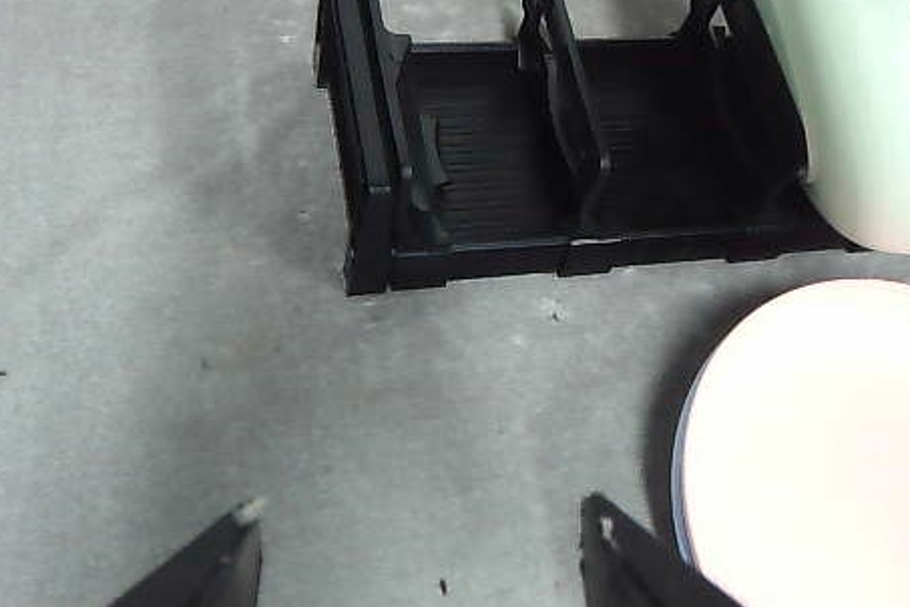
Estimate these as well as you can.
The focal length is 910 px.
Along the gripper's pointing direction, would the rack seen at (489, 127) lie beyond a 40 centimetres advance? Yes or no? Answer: no
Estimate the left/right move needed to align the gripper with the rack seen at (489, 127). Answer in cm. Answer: right by 2.9 centimetres
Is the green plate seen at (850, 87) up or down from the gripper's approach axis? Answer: up
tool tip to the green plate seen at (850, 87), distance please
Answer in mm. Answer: roughly 226 millimetres
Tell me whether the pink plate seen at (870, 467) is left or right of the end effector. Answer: right
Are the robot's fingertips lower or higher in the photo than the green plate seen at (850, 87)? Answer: lower
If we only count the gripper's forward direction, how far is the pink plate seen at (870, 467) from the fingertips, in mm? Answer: roughly 222 millimetres
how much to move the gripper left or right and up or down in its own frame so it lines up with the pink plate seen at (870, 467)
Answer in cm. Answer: right by 18.1 centimetres and down by 12.0 centimetres
